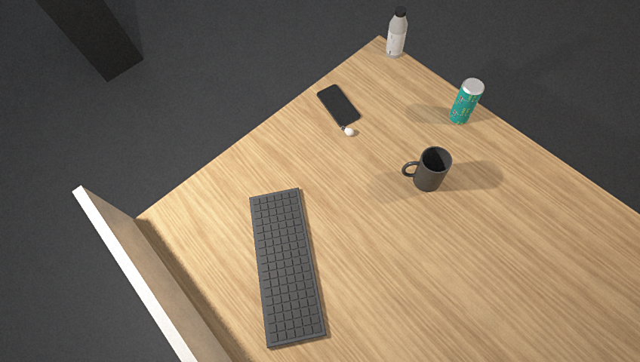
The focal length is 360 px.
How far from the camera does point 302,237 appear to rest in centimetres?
86.0

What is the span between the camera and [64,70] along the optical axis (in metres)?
2.07

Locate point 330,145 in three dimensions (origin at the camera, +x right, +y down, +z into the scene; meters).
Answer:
(0.030, -0.099, 0.986)

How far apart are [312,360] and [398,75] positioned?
807mm

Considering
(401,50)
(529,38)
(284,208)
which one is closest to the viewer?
(284,208)

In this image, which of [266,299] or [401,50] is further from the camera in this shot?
[401,50]

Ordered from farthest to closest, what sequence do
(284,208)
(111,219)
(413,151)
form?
(413,151) → (284,208) → (111,219)

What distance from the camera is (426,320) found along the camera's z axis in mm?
779

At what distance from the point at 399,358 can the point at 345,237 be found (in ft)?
0.93

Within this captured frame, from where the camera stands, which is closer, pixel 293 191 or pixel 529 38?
pixel 293 191

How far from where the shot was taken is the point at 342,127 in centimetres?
98.9

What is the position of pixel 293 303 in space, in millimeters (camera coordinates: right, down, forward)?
(-58, 272, 795)

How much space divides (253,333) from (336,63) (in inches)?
61.03

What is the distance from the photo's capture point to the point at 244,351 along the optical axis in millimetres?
774

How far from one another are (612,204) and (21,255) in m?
2.18

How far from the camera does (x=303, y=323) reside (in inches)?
30.55

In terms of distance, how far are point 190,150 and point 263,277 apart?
3.768 ft

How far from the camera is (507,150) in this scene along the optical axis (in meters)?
0.94

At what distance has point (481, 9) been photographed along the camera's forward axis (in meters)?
2.08

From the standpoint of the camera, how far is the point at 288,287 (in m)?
0.81

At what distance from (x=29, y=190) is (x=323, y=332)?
1.74m

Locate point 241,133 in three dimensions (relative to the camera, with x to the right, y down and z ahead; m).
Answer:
(-0.394, -0.238, 1.803)
